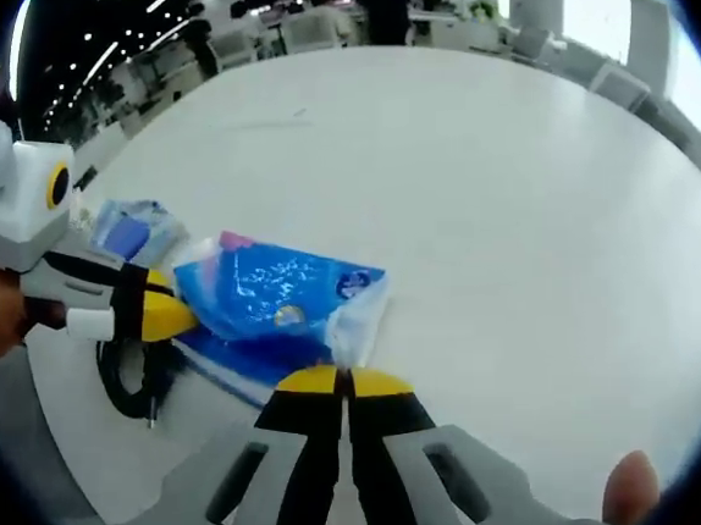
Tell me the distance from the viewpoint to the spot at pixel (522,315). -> 0.139 metres.
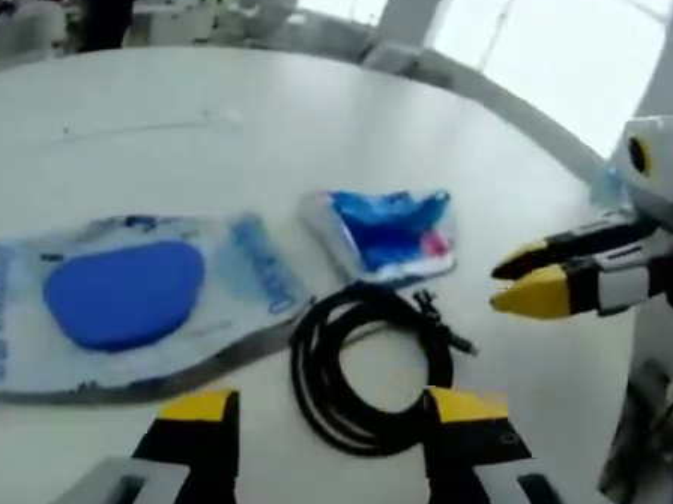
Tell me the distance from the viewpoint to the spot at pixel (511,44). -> 1.698 metres.
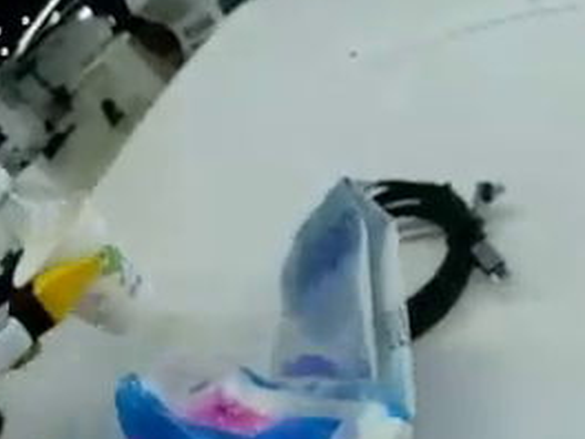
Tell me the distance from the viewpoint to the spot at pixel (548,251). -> 0.201 metres.
